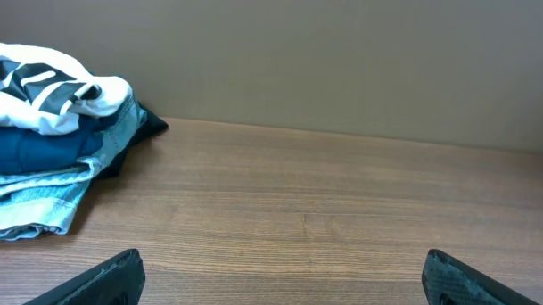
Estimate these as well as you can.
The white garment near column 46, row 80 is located 388 millimetres from the end effector's fingertips.
